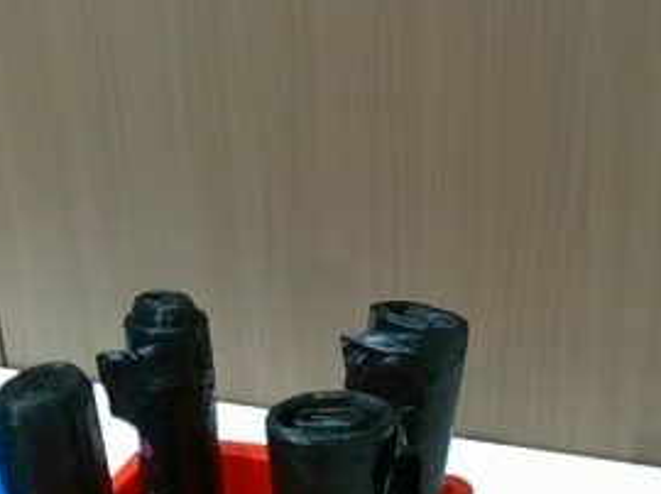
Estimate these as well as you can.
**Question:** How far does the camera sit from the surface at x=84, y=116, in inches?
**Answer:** roughly 26.7 inches

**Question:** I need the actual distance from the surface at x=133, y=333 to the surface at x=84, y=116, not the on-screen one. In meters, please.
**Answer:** roughly 0.267 meters

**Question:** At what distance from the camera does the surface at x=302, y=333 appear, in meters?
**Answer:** roughly 0.673 meters

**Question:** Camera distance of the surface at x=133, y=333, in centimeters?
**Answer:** roughly 45.9 centimeters

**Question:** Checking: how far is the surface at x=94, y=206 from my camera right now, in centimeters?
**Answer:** roughly 70.0 centimeters

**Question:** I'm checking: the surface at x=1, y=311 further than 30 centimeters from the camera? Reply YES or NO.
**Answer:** YES

